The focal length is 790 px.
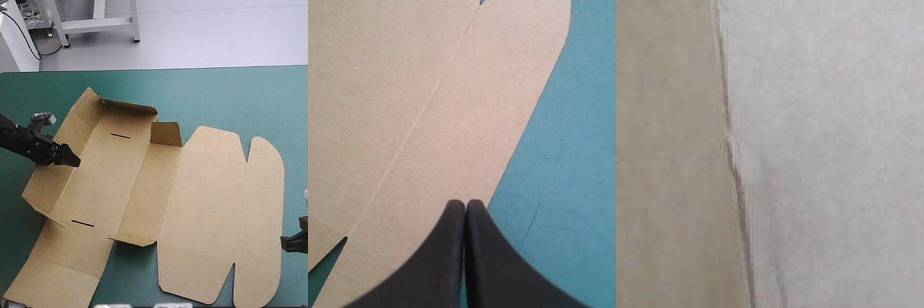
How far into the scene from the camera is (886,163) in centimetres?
19.4

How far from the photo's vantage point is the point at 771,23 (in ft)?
0.585

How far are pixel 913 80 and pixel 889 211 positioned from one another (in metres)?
0.033

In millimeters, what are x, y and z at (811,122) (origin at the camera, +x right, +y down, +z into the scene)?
(10, -7, 187)

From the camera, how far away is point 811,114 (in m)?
0.187

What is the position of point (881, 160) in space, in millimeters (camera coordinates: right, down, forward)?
(27, 2, 194)

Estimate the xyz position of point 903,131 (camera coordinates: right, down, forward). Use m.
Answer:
(0.033, -0.005, 0.194)

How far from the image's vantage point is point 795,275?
0.194 metres

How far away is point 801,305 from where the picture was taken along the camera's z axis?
0.197 meters

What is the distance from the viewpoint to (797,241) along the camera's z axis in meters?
0.193

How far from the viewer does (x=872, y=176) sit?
0.636 feet

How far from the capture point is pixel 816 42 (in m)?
0.183

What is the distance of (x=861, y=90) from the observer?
0.188 m
